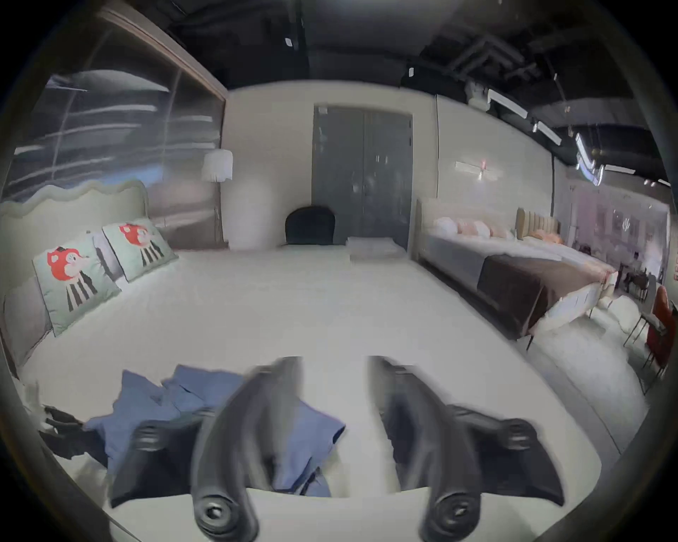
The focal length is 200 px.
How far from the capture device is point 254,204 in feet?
8.23

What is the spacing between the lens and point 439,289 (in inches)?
26.86

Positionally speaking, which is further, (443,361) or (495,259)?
(495,259)

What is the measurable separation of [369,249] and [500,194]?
3.40 m

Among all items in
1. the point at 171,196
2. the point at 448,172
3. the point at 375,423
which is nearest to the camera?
the point at 375,423

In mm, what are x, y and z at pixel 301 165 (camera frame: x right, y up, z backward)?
(-512, 1433, -2435)

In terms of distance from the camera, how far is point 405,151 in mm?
2462

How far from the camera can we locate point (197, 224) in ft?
6.49

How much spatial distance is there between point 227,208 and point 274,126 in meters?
1.33

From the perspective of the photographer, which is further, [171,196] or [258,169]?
[258,169]

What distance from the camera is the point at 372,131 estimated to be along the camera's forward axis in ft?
7.69

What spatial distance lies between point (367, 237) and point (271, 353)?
8.641ft

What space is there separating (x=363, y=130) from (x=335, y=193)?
1028mm

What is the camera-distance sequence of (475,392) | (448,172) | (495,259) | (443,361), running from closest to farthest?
(475,392) → (443,361) → (495,259) → (448,172)

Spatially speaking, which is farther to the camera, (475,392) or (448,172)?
(448,172)

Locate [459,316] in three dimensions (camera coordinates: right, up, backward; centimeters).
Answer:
(34.7, -12.9, -50.4)

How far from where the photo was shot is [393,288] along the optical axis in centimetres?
69.3

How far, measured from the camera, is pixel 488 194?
2671 millimetres

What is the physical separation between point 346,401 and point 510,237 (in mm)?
3414

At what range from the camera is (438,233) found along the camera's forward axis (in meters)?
2.38

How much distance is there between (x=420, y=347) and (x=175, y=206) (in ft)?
7.68

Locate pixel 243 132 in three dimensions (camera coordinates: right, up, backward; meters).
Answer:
(-1.349, 1.983, -2.187)

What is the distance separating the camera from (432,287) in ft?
2.30
